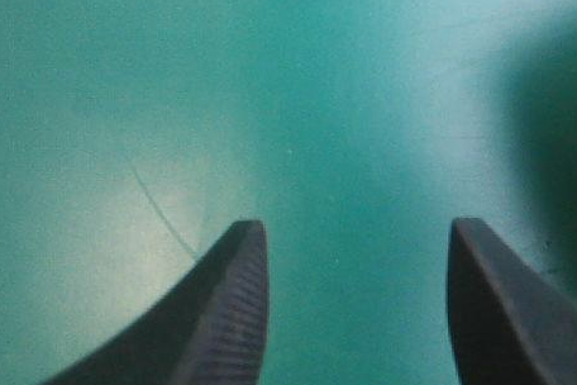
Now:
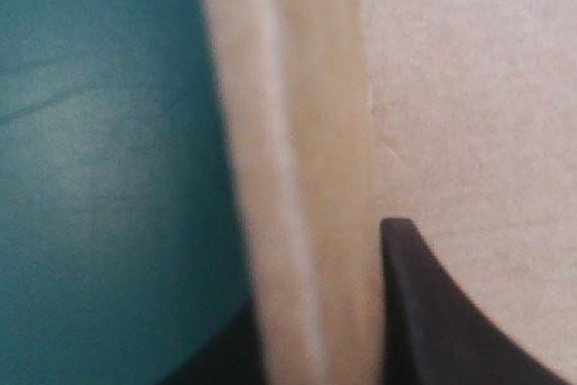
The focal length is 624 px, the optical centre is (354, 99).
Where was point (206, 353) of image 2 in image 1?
on the gripper
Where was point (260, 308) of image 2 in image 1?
on the gripper
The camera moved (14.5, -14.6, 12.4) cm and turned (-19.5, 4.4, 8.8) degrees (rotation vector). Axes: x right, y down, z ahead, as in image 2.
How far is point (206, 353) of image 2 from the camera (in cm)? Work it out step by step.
In image 1: it moves with the camera, so can't triangulate
Depth ≈ 7.4 cm
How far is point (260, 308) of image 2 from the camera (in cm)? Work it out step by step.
In image 1: it moves with the camera, so can't triangulate
Depth ≈ 8.5 cm
